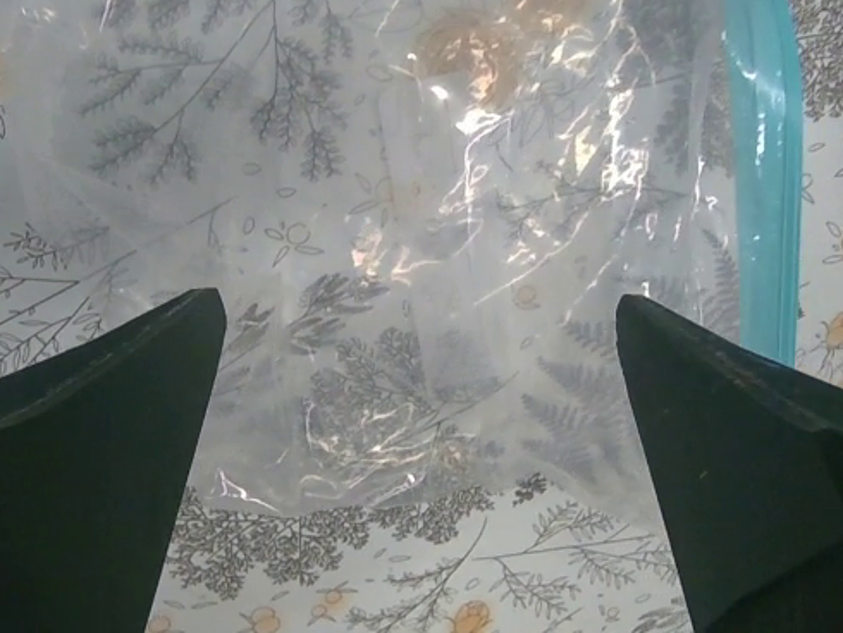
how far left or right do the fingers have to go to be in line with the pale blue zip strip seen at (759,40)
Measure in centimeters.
right 12.0 centimeters
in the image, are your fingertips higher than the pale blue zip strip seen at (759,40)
no
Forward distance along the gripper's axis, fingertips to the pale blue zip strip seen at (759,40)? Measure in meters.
approximately 0.121 meters
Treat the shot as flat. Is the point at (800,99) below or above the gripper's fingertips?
above
